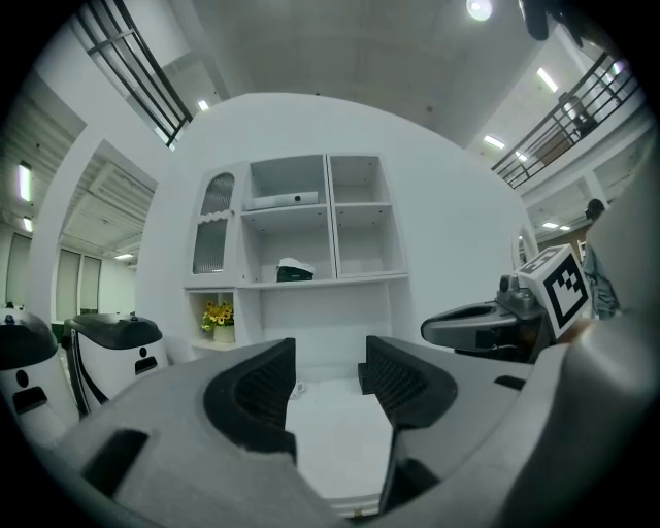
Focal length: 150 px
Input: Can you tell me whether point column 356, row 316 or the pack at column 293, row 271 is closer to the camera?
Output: The pack at column 293, row 271.
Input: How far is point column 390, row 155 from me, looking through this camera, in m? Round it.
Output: About 0.97 metres.
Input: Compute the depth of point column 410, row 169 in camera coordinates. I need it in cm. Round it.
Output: About 95 centimetres.
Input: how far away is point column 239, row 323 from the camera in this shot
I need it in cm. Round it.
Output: About 56 centimetres.
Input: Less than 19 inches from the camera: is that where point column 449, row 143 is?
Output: No.
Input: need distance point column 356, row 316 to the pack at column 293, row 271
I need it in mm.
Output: About 411 millimetres.
